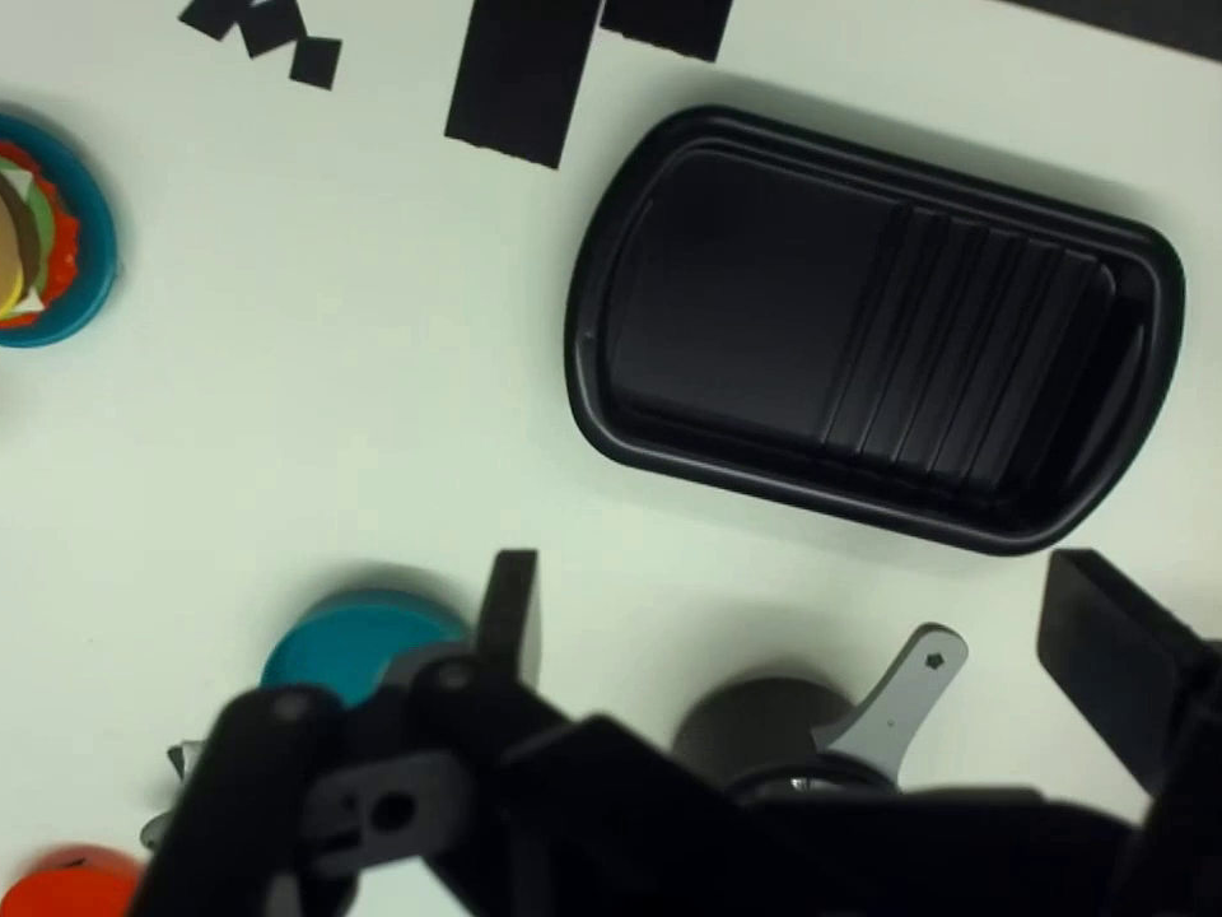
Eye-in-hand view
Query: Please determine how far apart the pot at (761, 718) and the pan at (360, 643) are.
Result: About 20.0 centimetres.
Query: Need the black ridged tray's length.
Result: It's about 25.6 centimetres long.
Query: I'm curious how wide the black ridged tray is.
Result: 15.3 centimetres
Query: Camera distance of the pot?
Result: 43.7 centimetres.
